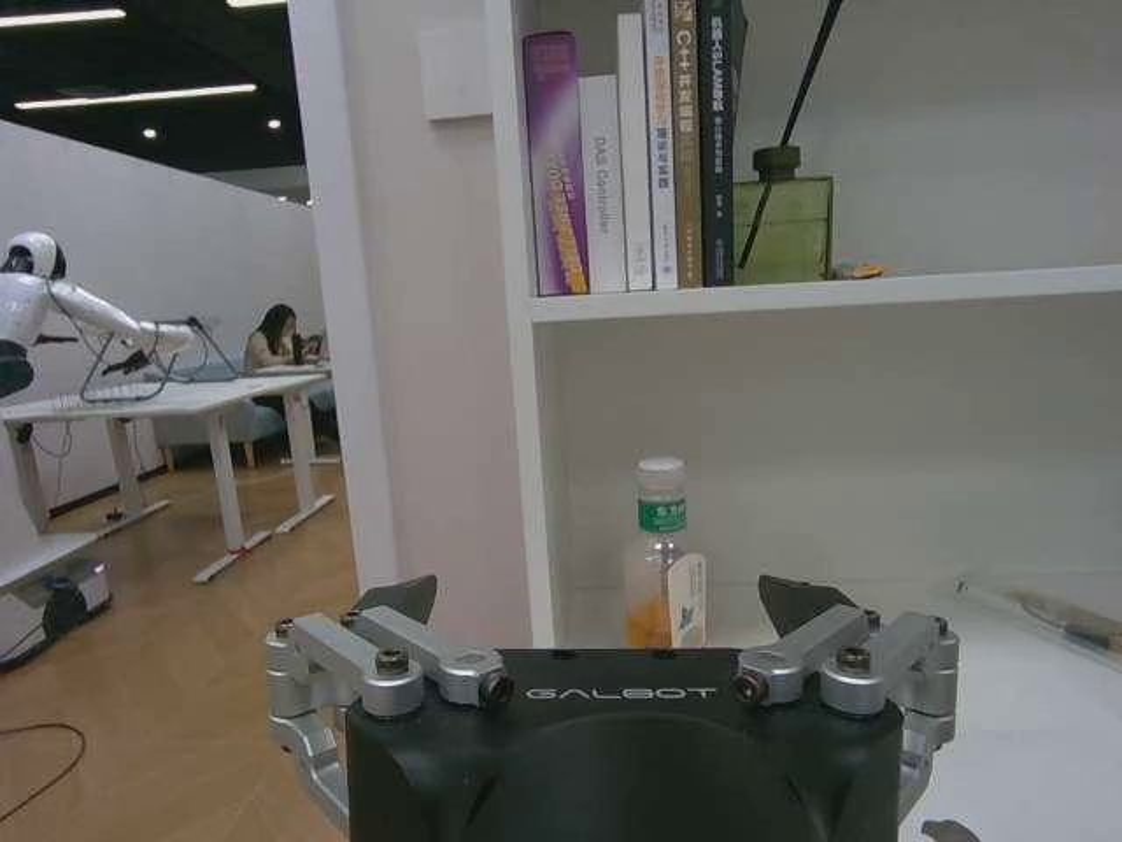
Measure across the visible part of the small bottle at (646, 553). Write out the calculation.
Physical span ≈ 4.9 cm
Opposite edges: (626, 553), (684, 553)
Apparent span = 684 - 626 = 58 px
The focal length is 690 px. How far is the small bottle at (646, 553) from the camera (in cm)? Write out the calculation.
Distance from the camera = focal length * physical span / apparent span = 690 * 4.9 / 58 = 58.3 cm
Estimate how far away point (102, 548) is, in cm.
337.0
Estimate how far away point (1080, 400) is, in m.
0.740
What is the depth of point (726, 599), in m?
0.777
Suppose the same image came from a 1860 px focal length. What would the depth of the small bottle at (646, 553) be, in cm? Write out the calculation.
Distance from the camera = focal length * physical span / apparent span = 1860 * 4.9 / 58 = 157.1 cm
